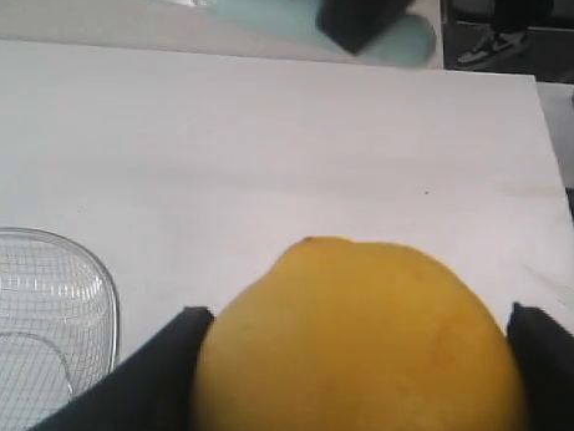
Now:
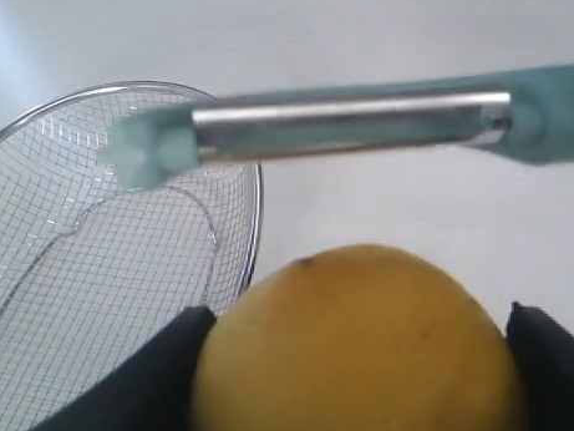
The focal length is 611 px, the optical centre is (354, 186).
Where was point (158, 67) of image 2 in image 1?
[27, 206]
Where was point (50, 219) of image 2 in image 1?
out of view
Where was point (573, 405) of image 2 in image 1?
on the gripper
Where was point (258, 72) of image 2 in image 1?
[131, 211]
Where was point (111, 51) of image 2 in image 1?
out of view
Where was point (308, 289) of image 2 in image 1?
moved
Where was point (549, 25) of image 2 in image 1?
[404, 167]
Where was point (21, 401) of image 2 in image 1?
out of view
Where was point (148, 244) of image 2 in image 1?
out of view
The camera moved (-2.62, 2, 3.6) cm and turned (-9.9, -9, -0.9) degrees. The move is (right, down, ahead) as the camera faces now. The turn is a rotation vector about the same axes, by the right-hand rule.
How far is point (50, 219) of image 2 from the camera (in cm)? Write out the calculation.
Match in image 1: out of view, so can't triangulate
Depth ≈ 41.7 cm
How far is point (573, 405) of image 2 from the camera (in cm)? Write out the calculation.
Match in image 1: it moves with the camera, so can't triangulate
Depth ≈ 8.6 cm
